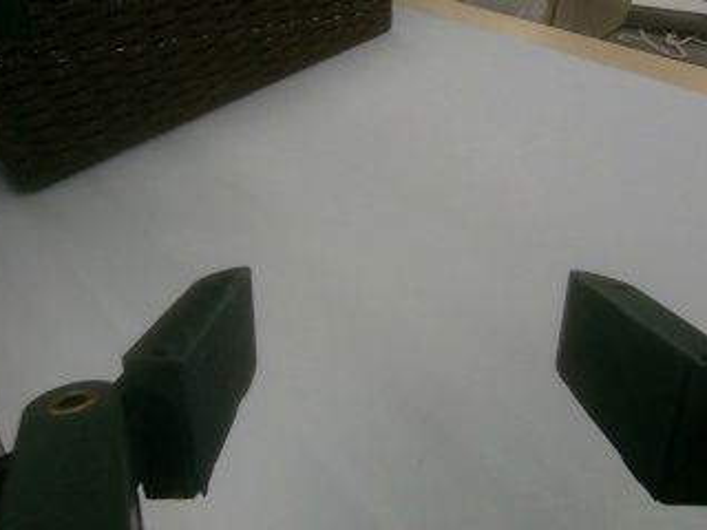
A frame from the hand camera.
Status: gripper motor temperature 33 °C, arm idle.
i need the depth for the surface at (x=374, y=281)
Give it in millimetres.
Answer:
261 millimetres
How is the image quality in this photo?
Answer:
Dim and slightly blurry
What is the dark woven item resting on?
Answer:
A pale, flat surface
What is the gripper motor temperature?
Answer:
33 °C
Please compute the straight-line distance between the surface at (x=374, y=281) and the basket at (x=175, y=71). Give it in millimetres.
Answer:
243 millimetres
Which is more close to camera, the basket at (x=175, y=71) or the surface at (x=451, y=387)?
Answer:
the surface at (x=451, y=387)
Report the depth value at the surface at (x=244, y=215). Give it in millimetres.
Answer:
307 millimetres
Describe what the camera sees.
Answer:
Two dark gripper fingers reach in from the lower left and right over a pale, mostly empty surface. A dark brown woven basket sits at the upper left. A light wooden edge runs along the top right, with some pale cords and other items beyond it.
